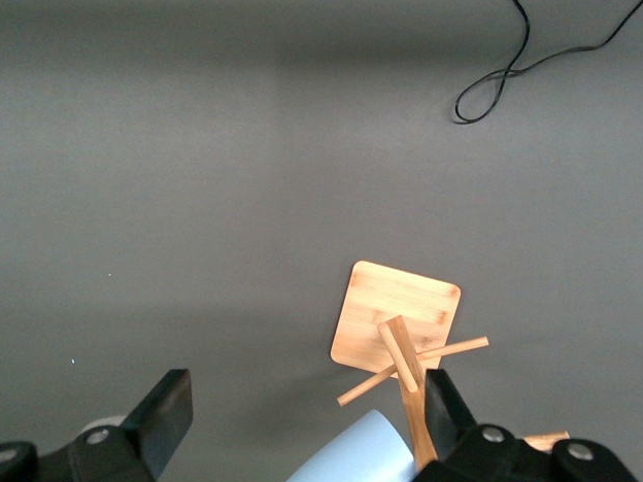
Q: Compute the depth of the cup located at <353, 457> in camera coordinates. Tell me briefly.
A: About 28.7cm.
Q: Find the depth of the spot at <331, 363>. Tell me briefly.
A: Its depth is about 61.7cm.
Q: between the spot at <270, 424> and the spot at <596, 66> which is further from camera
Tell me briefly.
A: The more distant is the spot at <270, 424>.
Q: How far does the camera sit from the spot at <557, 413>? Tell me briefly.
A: Around 60.2cm.
